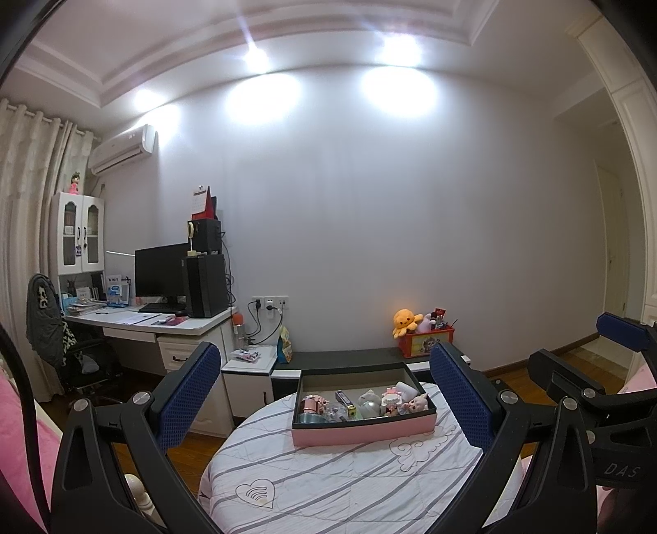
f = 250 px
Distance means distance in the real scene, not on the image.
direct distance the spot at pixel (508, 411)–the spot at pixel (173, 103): 2.59 m
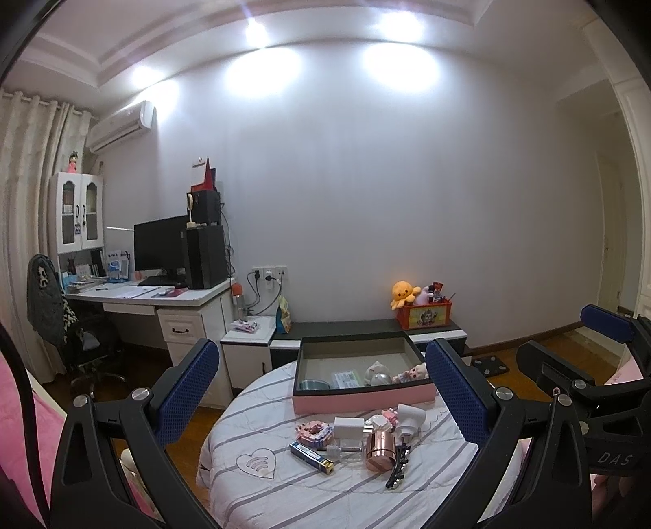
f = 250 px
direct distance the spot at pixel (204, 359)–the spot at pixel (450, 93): 2.15 m
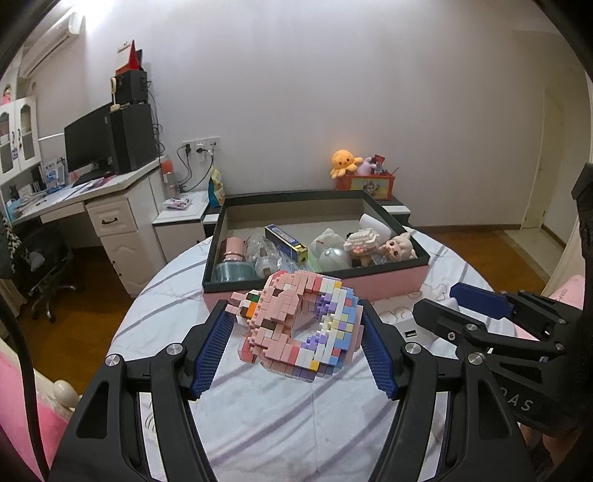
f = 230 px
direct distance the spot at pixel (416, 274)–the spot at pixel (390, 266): 0.05 m
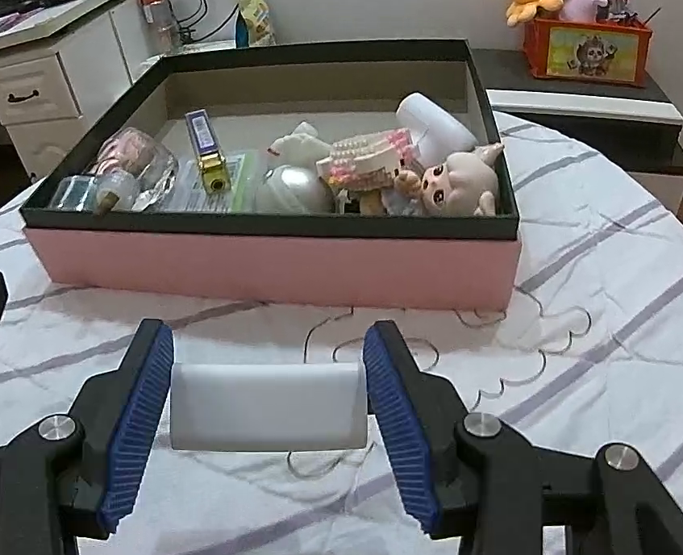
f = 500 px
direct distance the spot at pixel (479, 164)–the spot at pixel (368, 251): 0.07 m
